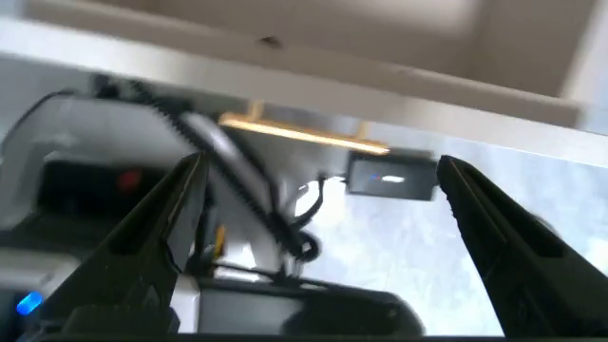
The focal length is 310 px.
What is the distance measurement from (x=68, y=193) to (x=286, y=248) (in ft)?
1.30

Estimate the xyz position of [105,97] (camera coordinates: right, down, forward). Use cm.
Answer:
(-33.4, -12.6, 52.9)

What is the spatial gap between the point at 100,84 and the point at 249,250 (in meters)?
0.40

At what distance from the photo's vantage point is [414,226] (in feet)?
2.66

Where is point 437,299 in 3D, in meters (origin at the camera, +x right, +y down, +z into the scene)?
(0.389, 0.369, 0.892)

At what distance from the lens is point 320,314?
308mm

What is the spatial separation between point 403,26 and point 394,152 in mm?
450

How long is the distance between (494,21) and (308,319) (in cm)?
34.0

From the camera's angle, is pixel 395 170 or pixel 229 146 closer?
pixel 229 146

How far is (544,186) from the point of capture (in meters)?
0.75

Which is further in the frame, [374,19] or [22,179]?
[22,179]

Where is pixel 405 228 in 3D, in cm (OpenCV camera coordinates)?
(27.0, 15.0, 81.5)

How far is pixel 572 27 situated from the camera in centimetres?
21.5

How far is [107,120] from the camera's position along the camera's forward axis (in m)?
0.52

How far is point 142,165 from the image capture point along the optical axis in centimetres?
53.8

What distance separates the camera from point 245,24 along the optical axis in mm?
317

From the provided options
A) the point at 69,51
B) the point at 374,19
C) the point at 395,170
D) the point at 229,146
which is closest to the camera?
the point at 69,51

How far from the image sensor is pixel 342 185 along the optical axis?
781 mm

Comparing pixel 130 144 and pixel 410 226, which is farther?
pixel 410 226

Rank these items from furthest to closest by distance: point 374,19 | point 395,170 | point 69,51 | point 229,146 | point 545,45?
1. point 395,170
2. point 229,146
3. point 374,19
4. point 545,45
5. point 69,51

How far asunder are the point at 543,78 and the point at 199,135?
43.6 cm

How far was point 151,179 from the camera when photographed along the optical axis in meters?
0.54

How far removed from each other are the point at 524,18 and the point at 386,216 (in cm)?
59.9
